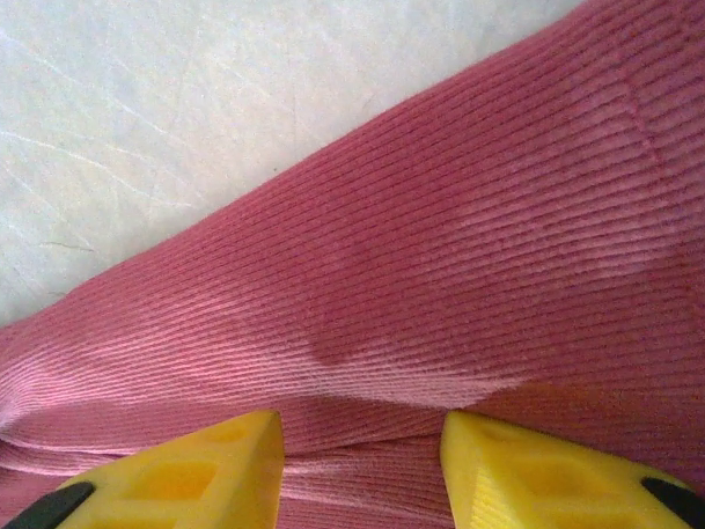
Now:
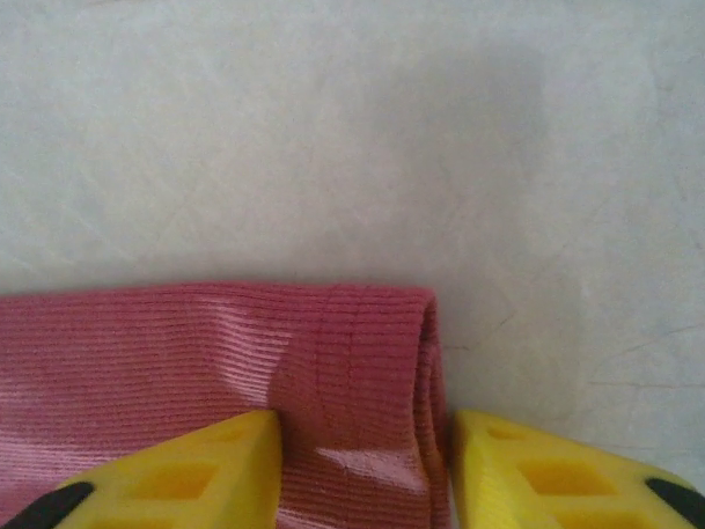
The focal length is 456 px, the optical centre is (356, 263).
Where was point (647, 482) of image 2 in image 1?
on the gripper
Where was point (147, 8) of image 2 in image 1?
out of view
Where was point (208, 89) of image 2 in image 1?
out of view
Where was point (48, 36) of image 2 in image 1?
out of view
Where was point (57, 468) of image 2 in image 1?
[145, 342]
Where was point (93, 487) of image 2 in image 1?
on the gripper
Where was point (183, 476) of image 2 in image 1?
on the gripper
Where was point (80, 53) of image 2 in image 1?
out of view
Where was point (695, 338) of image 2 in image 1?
out of view
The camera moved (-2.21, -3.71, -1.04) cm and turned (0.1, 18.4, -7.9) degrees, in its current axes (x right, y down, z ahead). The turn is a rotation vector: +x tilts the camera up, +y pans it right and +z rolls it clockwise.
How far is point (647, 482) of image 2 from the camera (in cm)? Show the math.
Match in image 1: it moves with the camera, so can't triangulate
Depth: about 6.2 cm
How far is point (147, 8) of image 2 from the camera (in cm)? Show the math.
Match in image 1: out of view, so can't triangulate
Depth: about 7.8 cm
